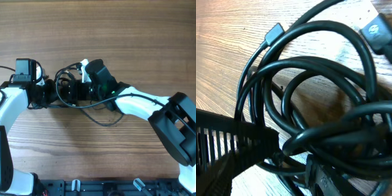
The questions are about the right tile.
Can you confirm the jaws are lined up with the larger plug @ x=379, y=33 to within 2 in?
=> nope
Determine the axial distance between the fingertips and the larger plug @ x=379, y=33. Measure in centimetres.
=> 4 cm
